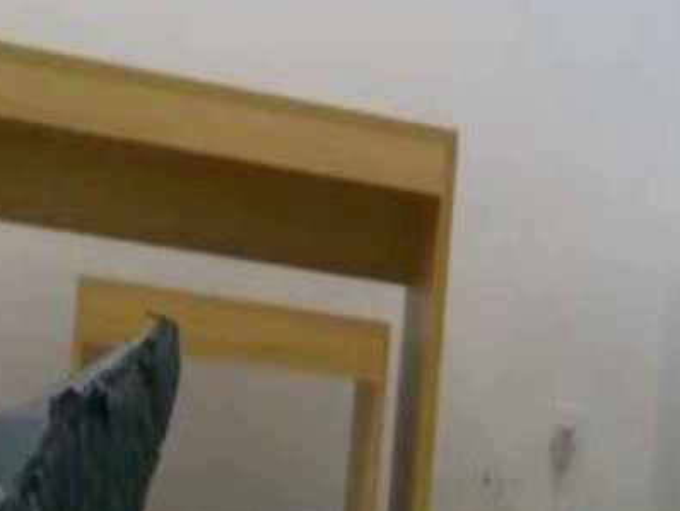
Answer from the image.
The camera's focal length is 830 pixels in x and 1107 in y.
Camera distance of the spot at pixel (190, 105)?
(A) 0.94 m
(B) 1.66 m
Answer: B
Camera distance of the spot at pixel (48, 274)?
(A) 2.27 m
(B) 0.98 m
(C) 1.50 m
Answer: A
Camera distance of the spot at pixel (643, 258)?
(A) 2.40 m
(B) 4.16 m
(C) 7.22 m
Answer: A
Camera distance of the spot at pixel (545, 445)?
(A) 2.33 m
(B) 1.18 m
(C) 0.59 m
Answer: A
Camera distance of the spot at pixel (527, 474)?
(A) 2.32 m
(B) 1.66 m
Answer: A
Camera distance of the spot at pixel (180, 475)?
(A) 1.08 m
(B) 2.25 m
Answer: B
What's the distance from my viewpoint to the spot at pixel (11, 327)?
(A) 2.25 m
(B) 0.23 m
(C) 0.49 m
(D) 1.05 m
Answer: A
Tell me how far it is between the spot at pixel (11, 327) and the spot at pixel (545, 445).
(A) 5.81 m
(B) 1.46 m
(C) 3.67 m
(D) 2.32 m
Answer: B
